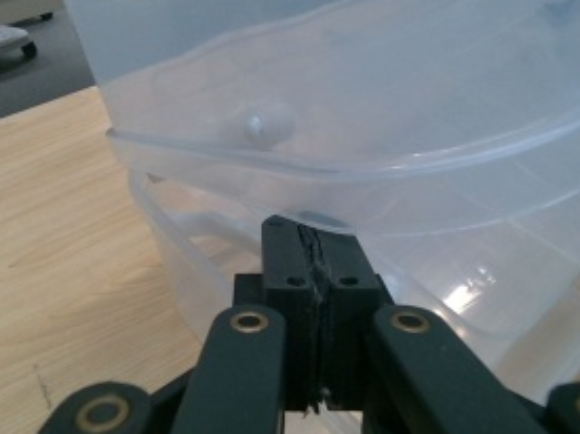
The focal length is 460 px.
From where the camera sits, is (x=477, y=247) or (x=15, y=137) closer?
(x=477, y=247)

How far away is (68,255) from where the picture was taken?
296 mm

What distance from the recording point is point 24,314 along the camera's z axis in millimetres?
264

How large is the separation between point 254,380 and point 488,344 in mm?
232

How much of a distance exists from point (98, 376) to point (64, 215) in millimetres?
133

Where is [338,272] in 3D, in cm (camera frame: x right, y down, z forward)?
(0.9, 1.0, 8.6)

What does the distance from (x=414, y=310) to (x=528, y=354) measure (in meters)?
0.221

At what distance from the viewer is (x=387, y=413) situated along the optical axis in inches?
2.83

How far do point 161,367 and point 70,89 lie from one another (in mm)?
1539

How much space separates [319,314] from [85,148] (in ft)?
1.152

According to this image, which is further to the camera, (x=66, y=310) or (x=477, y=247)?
(x=477, y=247)

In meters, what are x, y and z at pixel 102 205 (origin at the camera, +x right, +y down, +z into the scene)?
(-0.140, -0.009, 0.331)

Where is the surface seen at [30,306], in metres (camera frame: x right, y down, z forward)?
(-0.160, 0.055, 0.268)

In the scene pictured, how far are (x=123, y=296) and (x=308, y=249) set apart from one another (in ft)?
0.693

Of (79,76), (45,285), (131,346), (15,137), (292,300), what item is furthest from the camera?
(79,76)

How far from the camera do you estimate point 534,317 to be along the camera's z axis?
274 mm

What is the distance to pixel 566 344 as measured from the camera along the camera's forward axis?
10.44 inches

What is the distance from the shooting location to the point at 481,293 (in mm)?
282

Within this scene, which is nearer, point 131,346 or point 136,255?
point 131,346

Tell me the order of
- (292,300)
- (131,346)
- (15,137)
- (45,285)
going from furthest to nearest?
1. (15,137)
2. (45,285)
3. (131,346)
4. (292,300)

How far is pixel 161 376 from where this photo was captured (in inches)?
9.58

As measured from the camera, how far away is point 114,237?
310 mm

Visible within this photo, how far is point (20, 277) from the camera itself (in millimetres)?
282
